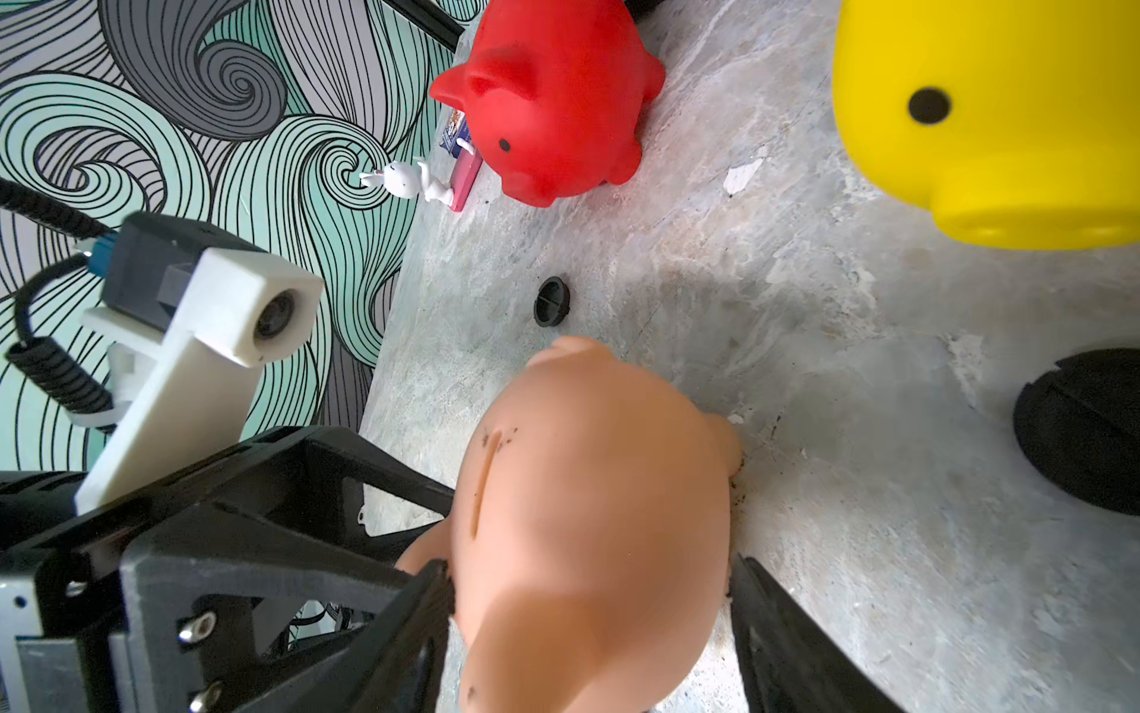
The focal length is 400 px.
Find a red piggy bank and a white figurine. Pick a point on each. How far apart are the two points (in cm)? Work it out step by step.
Red piggy bank: pixel (560, 78), depth ~ 20.4 cm
White figurine: pixel (405, 184), depth ~ 43.1 cm
Gap in the image plane ~ 18.2 cm
Depth gap = 43.1 - 20.4 = 22.7 cm
Total distance = sqrt(gap in the image plane**2 + depth gap**2) = sqrt(18.2**2 + 22.7**2) = 29.1 cm
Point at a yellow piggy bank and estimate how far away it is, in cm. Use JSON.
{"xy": [987, 95], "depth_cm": 7.6}
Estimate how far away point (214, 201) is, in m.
0.527
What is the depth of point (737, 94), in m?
0.210
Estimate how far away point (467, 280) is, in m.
0.418
